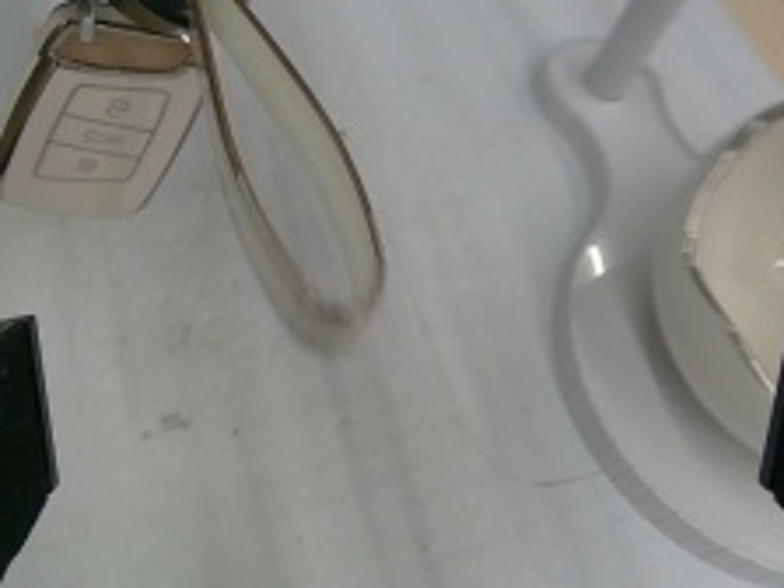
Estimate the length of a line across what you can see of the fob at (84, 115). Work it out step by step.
Real span ≈ 3.9 cm
Opposite edges: (22, 91), (172, 150)
Span in the image = √((172 - 22)² + (150 - 91)²) = 161 px
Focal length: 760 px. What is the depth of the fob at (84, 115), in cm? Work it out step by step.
Depth = focal length × real span / span in the image = 760 × 3.9 / 161 = 18.4 cm
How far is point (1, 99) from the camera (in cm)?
30.8
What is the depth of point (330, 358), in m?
0.279
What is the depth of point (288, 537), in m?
0.247
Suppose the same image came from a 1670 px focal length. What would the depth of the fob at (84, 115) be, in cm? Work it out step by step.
Depth = focal length × real span / span in the image = 1670 × 3.9 / 161 = 40.5 cm
